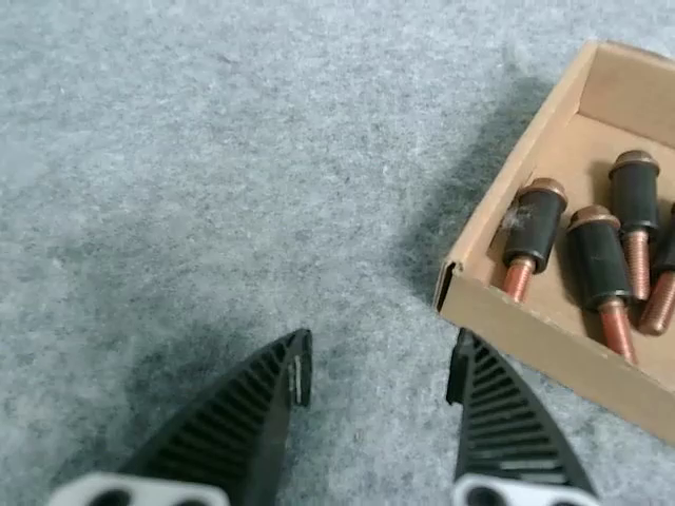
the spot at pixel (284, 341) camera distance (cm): 11.8
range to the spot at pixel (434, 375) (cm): 17.9
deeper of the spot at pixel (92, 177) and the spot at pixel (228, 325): spot at pixel (92, 177)
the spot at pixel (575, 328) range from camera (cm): 18.9
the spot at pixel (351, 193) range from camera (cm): 23.0
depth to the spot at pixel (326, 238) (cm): 21.4
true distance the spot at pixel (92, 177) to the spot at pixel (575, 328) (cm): 23.1
